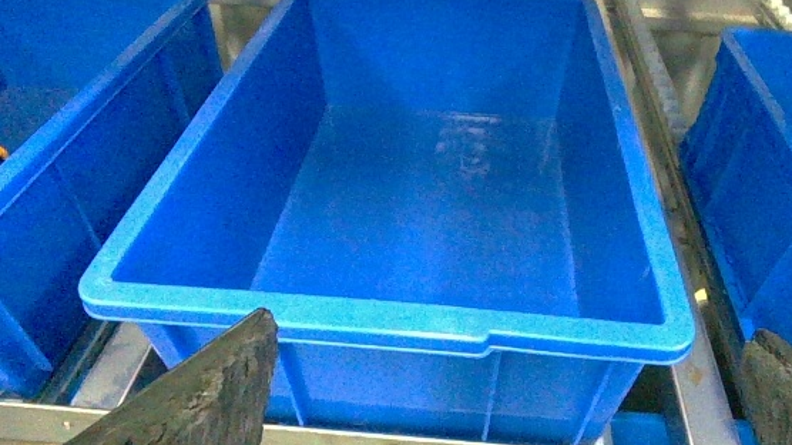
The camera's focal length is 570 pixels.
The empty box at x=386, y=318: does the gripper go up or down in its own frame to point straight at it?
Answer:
You'd move down.
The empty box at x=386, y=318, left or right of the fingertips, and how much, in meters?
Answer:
It's 0.045 m left.
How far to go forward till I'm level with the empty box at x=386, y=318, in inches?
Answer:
It's 6.2 in.
